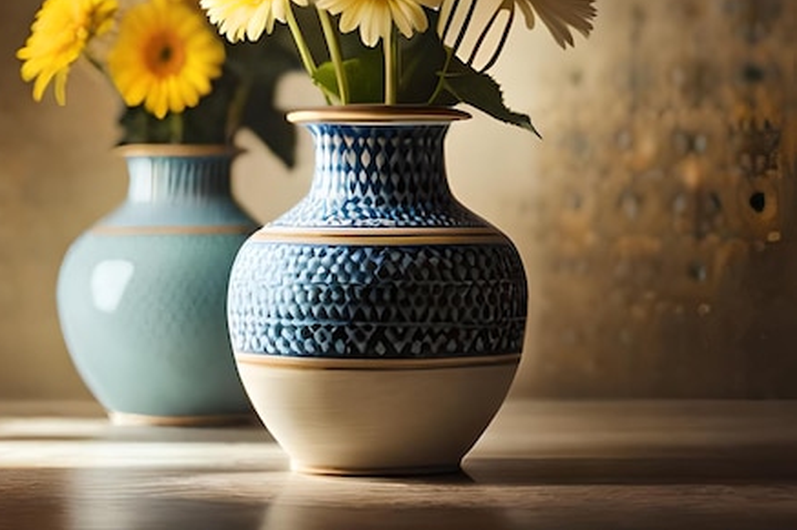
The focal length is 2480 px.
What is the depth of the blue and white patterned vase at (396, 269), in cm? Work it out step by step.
Edges: (378, 107), (378, 475)
Real span ≈ 24.7 cm
Span in the image = 475 - 107 = 368 px
Distance from the camera = focal length * real span / span in the image = 2480 * 24.7 / 368 = 166.5 cm
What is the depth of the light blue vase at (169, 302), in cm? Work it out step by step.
Edges: (157, 145), (157, 424)
Real span ≈ 22.6 cm
Span in the image = 424 - 145 = 279 px
Distance from the camera = focal length * real span / span in the image = 2480 * 22.6 / 279 = 200.9 cm
